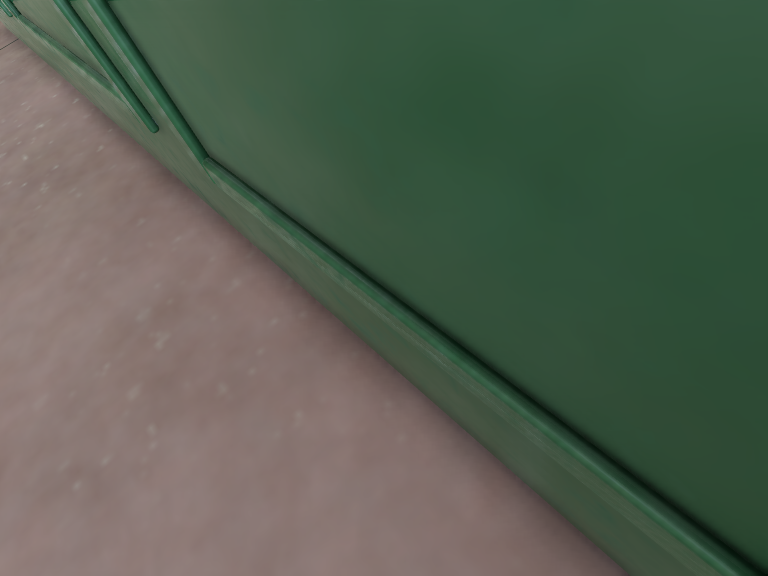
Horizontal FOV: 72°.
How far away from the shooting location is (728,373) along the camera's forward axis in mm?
123

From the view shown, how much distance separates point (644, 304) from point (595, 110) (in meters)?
0.053

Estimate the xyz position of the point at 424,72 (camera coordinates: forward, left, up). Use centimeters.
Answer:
(13.2, -1.0, 5.4)

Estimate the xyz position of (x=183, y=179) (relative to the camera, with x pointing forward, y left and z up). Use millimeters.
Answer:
(686, 261, 141)

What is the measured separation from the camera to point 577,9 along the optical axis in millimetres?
88

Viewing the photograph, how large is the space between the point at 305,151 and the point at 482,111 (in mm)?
133

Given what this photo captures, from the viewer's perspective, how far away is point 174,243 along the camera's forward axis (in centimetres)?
64.7

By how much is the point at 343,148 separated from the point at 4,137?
3.416 feet

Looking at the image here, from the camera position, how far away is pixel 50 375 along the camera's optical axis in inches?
22.39

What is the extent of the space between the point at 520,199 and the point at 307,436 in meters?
0.354

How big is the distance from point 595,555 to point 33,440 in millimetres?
516

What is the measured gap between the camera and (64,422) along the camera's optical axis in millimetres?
524

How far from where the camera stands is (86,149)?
2.797 ft

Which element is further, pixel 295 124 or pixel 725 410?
pixel 295 124

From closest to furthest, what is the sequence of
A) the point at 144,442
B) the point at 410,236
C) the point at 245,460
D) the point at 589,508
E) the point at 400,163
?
the point at 400,163, the point at 410,236, the point at 589,508, the point at 245,460, the point at 144,442

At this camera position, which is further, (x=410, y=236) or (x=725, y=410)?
(x=410, y=236)

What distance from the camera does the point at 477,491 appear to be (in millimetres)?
382

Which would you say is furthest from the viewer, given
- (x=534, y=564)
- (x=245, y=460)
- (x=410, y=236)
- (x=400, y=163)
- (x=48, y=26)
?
(x=48, y=26)

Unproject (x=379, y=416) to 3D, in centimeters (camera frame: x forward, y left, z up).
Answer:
(43.8, 0.4, -10.6)

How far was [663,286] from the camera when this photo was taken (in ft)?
0.391

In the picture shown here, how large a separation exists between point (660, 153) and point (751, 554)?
6.31 inches

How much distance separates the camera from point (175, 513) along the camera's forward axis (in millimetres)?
435

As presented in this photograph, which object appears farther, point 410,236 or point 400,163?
point 410,236
